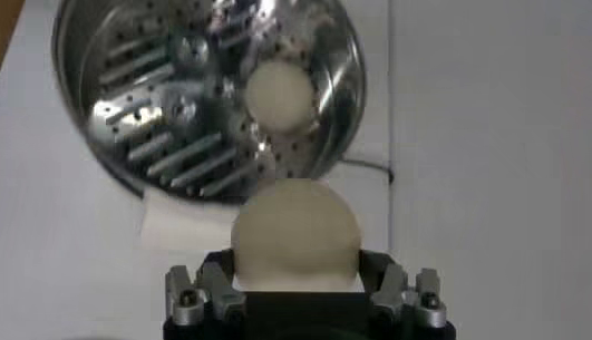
nearest to cam (the point at 233,73|the point at 141,167):
The point at 141,167.
shallower of the point at 319,161 and the point at 1,177:
The point at 319,161.
the point at 87,261 observed depth:
17.8 inches.
